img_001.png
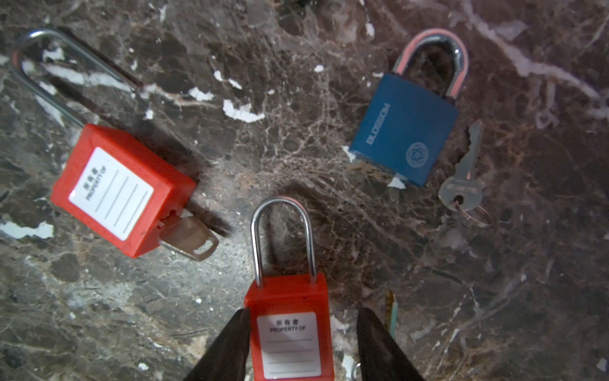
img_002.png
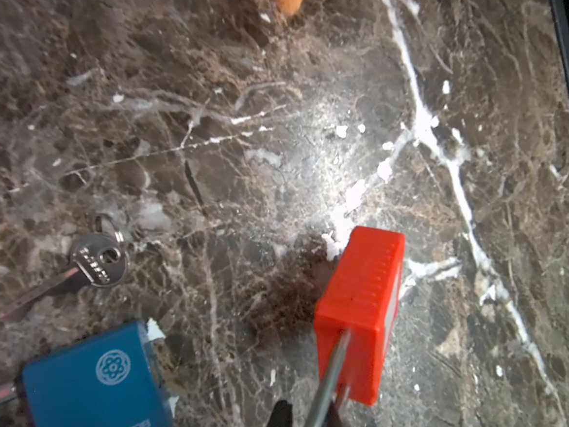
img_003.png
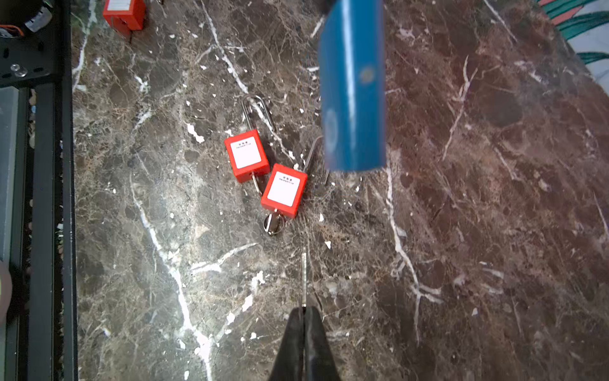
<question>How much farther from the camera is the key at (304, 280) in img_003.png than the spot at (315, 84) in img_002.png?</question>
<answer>7.2 cm</answer>
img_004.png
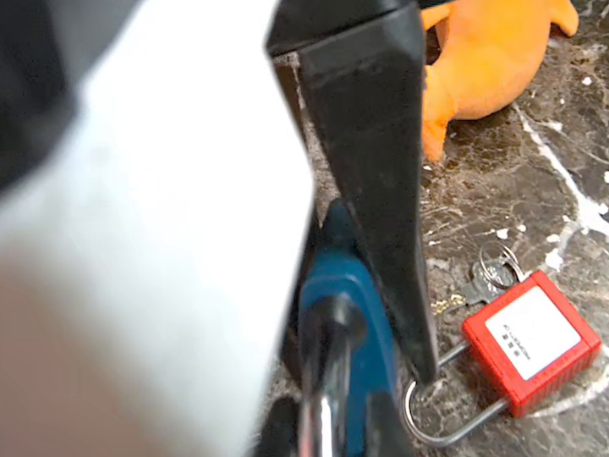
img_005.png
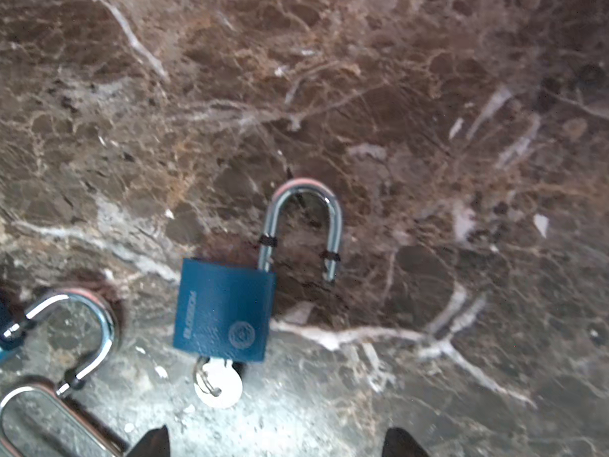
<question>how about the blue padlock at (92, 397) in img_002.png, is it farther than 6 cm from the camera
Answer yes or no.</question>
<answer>Yes</answer>
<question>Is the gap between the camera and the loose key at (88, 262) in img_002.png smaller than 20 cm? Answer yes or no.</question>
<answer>Yes</answer>
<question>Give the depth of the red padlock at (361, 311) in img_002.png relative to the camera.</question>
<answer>About 9.6 cm</answer>
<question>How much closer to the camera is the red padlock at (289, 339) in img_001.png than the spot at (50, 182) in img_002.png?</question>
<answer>2.2 cm</answer>
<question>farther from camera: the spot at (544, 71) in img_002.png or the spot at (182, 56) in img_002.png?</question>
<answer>The spot at (544, 71) in img_002.png</answer>
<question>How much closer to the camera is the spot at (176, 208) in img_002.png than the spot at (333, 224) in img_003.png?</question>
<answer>11.0 cm</answer>
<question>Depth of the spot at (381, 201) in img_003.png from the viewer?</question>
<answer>About 25.0 cm</answer>
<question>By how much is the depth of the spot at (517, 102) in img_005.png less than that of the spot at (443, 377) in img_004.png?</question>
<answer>13.5 cm</answer>
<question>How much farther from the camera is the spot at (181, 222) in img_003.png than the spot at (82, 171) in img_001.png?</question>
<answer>14.2 cm</answer>
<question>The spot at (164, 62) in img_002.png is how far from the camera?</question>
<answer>About 13.5 cm</answer>
